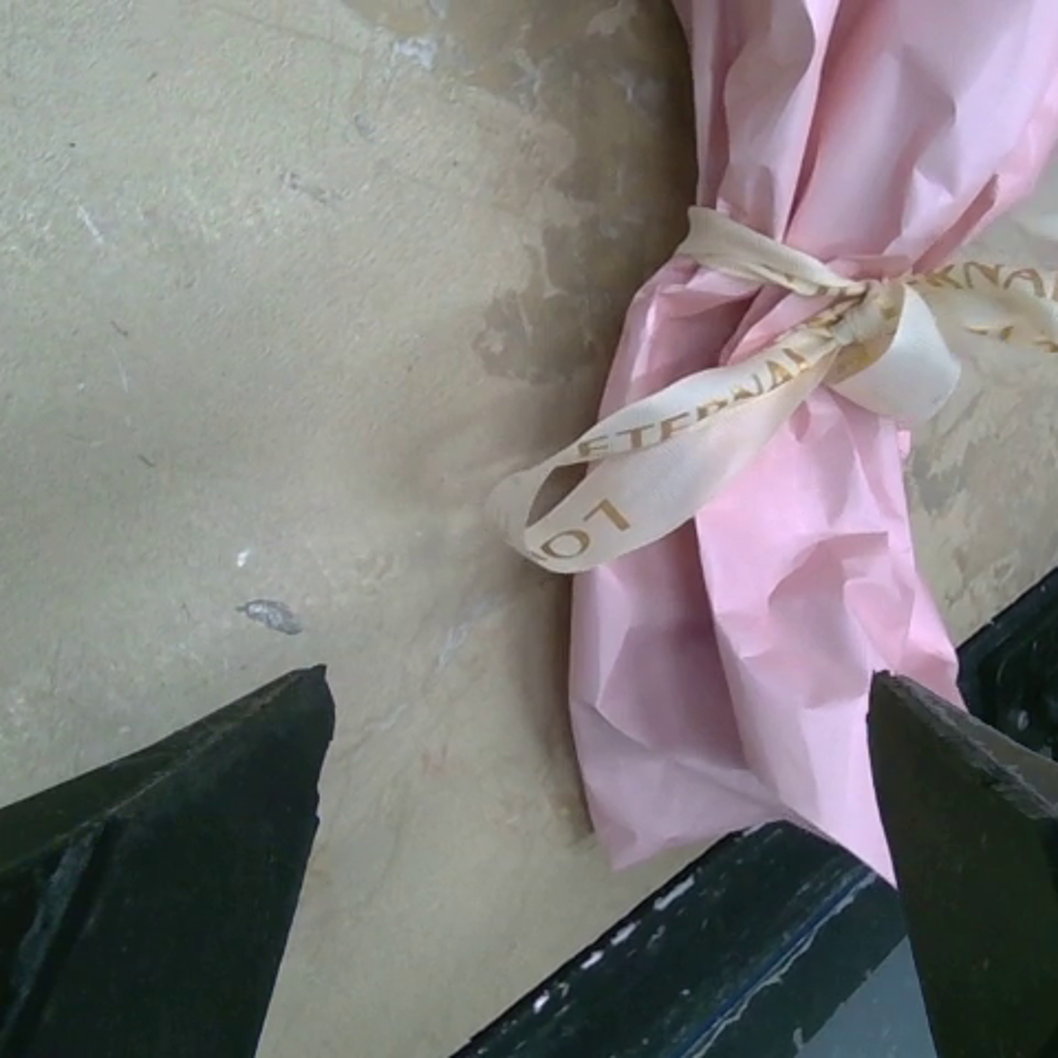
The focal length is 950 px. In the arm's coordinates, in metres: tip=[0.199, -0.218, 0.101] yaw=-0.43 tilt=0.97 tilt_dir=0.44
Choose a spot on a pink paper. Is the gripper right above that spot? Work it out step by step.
Pink paper: pixel (884, 104)
Spot straight below the gripper: (328, 595)
Offset right in the picture ≈ 0.110 m
Offset up in the picture ≈ 0.114 m
Picture right, in the arm's axes = (cos(yaw), sin(yaw)) = (cos(-0.43), sin(-0.43)) = (0.909, -0.417)
Picture up, in the arm's axes = (-sin(yaw), cos(yaw)) = (0.417, 0.909)
Move = offset right × picture right + offset up × picture up = 0.110 × (0.909, -0.417) + 0.114 × (0.417, 0.909) = (0.148, 0.058) m
Target = tip + move = (0.199, -0.218) + (0.148, 0.058) = (0.347, -0.160) m
Length of the move = √(0.148² + 0.058²) = 0.159 m
Lined up (within 0.02 m)? 0.159 ≥ 0.02, so no
